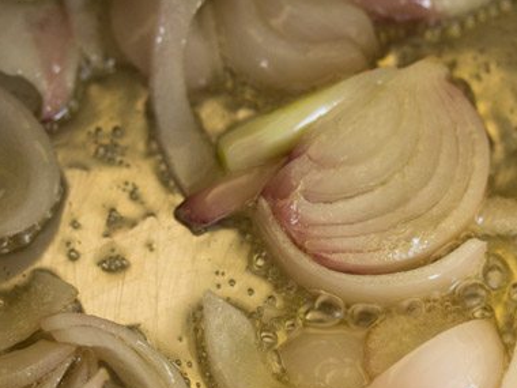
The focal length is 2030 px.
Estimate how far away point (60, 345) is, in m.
0.328
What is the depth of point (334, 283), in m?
0.337
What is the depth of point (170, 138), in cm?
35.5
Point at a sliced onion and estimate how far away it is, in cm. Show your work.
Location: (363, 282)
Endpoints: (271, 252), (475, 277)
Span in the image = √((475 − 271)² + (277 − 252)²) = 206 px
True span ≈ 3.4 cm
Depth = focal length × true span / span in the image = 2030 × 3.4 / 206 = 33.5 cm
